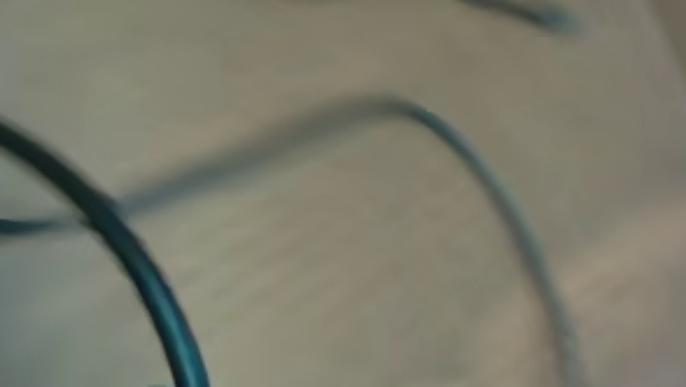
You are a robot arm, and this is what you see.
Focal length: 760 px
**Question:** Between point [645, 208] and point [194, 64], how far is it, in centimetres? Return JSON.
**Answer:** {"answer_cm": 26.4}

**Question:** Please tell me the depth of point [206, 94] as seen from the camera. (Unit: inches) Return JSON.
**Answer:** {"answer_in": 10.8}

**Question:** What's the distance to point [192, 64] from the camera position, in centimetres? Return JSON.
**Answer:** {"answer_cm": 27.2}

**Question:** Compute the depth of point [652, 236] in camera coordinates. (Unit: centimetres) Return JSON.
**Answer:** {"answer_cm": 42.4}

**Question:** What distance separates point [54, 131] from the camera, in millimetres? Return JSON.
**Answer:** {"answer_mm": 235}

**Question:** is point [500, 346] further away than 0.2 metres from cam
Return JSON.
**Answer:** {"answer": true}

